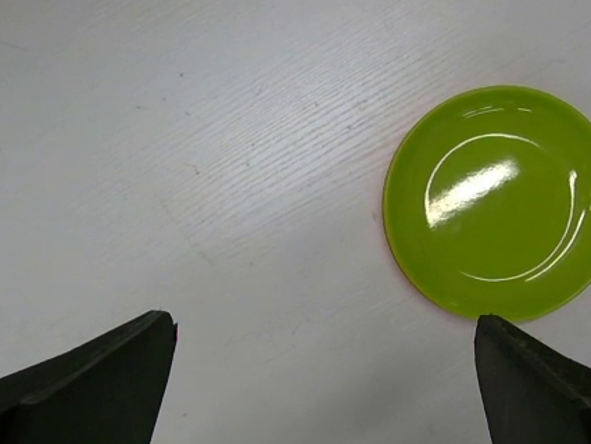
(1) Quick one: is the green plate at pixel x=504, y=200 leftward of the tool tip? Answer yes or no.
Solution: no
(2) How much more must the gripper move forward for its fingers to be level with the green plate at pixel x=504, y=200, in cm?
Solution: 18.2 centimeters
